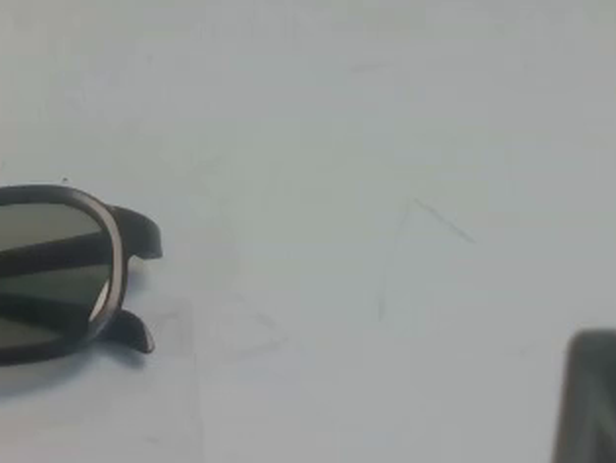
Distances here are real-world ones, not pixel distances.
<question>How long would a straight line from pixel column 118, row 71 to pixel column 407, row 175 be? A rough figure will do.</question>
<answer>4 inches.</answer>
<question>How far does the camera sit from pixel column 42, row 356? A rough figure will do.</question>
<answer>11 inches.</answer>
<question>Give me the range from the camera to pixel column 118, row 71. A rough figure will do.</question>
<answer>15 inches.</answer>
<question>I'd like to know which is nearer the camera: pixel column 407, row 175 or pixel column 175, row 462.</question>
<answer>Pixel column 175, row 462.</answer>
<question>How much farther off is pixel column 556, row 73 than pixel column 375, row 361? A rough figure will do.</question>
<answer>3 inches.</answer>
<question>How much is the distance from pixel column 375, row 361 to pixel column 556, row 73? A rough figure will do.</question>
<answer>5 inches.</answer>
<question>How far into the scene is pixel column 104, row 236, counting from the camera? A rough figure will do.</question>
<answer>12 inches.</answer>
